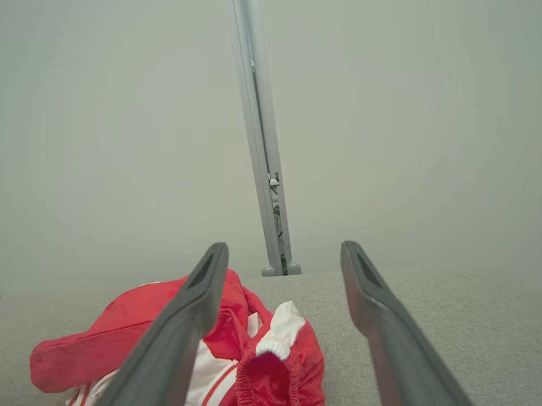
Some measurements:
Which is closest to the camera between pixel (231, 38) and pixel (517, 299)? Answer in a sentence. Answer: Between pixel (231, 38) and pixel (517, 299), the one that comes first in depth is pixel (517, 299).
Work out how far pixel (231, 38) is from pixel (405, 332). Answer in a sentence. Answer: Taking depth into account, pixel (231, 38) and pixel (405, 332) are 71.5 centimetres apart.
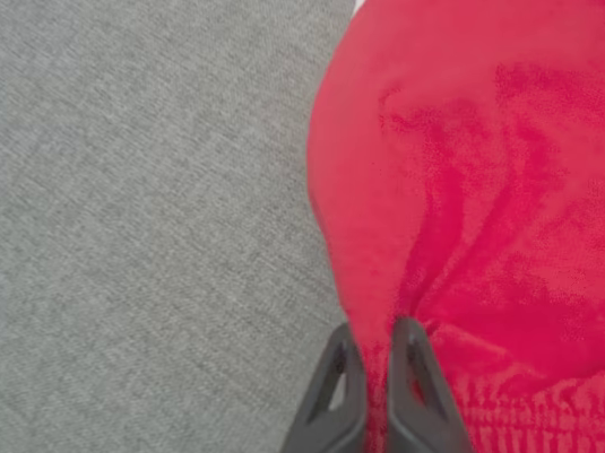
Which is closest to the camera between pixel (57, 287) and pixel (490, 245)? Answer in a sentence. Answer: Between pixel (57, 287) and pixel (490, 245), the one that comes first in depth is pixel (490, 245).
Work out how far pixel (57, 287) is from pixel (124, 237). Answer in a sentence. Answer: Taking depth into account, pixel (57, 287) and pixel (124, 237) are 2.0 centimetres apart.
